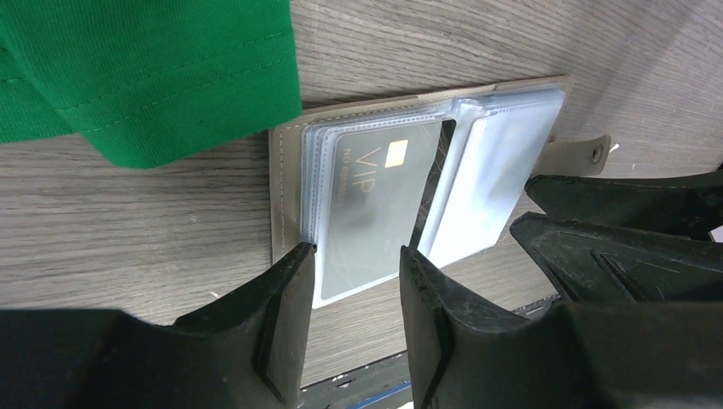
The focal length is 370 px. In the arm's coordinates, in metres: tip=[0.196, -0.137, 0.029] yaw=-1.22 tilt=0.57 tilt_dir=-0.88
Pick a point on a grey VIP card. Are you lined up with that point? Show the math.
Grey VIP card: pixel (384, 196)
Spot straight below the gripper: (346, 240)
Gap right in the image ~ 0.018 m
Gap up in the image ~ 0.017 m
Image right, in the arm's axes = (cos(yaw), sin(yaw)) = (cos(-1.22), sin(-1.22)) = (0.344, -0.939)
Image up, in the arm's axes = (-sin(yaw), cos(yaw)) = (0.939, 0.344)
Move = gap right * image right + gap up * image up = 0.018 * (0.344, -0.939) + 0.017 * (0.939, 0.344) = (0.022, -0.011) m
Target = tip + move = (0.196, -0.137) + (0.022, -0.011) = (0.218, -0.148) m
Distance to move = sqrt(0.022**2 + (-0.011)**2) = 0.025 m
Lined up (within 0.02 m)? 0.025 >= 0.02, so no
